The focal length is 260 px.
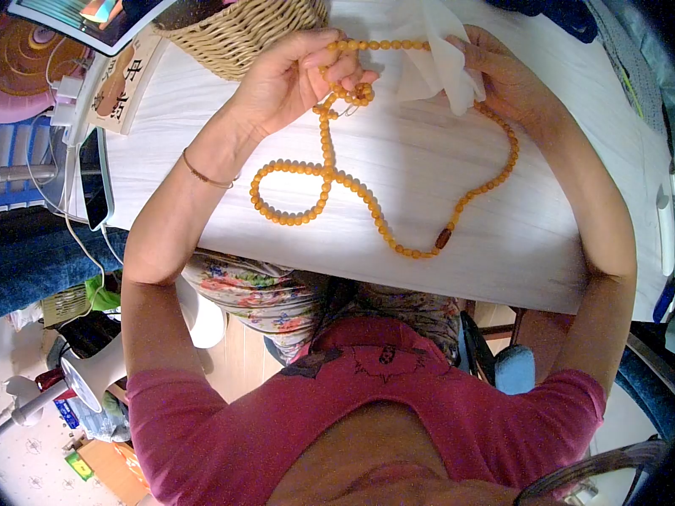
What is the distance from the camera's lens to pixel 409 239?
221mm

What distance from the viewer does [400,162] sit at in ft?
0.698

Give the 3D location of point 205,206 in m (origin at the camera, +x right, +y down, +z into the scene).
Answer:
(-0.124, -0.044, 0.219)

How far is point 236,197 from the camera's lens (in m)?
0.238

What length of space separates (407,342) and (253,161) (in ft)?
1.224

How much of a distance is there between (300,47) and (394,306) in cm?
40.9

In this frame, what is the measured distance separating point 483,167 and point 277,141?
0.638 ft

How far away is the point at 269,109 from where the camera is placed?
0.553 ft

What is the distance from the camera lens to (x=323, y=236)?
0.765 ft

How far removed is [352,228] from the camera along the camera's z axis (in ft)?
0.744

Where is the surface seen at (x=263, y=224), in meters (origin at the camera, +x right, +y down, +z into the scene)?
(-0.070, -0.027, 0.238)

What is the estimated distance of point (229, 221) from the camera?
243 mm

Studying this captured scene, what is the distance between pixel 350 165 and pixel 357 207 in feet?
0.127

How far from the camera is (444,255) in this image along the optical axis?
0.219 metres

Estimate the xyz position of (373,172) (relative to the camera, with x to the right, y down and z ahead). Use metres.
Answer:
(0.032, -0.070, 0.218)

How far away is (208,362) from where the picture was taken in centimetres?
130.6
